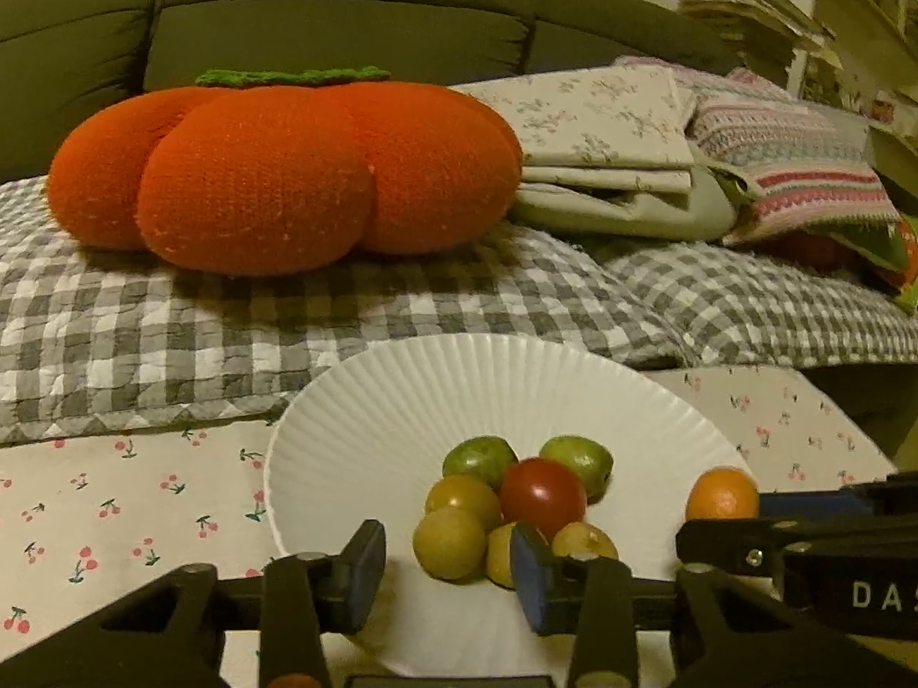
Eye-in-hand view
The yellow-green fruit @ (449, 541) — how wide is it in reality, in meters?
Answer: Approx. 0.026 m.
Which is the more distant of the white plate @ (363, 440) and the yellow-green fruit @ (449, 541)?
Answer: The white plate.
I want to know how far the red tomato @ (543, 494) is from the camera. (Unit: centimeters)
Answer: Approx. 20.8 cm.
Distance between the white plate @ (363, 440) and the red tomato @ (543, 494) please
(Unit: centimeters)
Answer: Approx. 8.2 cm.
